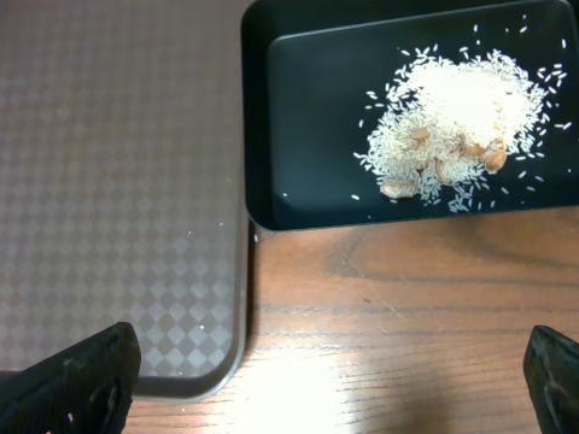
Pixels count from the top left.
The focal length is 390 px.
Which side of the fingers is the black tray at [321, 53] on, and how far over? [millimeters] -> For the fingers to line up with the black tray at [321, 53], the hand should shift 7 mm left.
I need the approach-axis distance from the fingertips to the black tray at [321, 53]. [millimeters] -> In the gripper's forward direction, the gap from the tips to the black tray at [321, 53] measures 283 mm.
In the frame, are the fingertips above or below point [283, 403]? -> The fingertips appear above point [283, 403] in the frame.
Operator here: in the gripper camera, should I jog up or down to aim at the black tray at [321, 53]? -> Aiming the end effector at the black tray at [321, 53] requires, in the camera image, a move up.
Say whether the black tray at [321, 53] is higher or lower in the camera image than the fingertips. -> In the camera image, the black tray at [321, 53] appears higher than the fingertips.
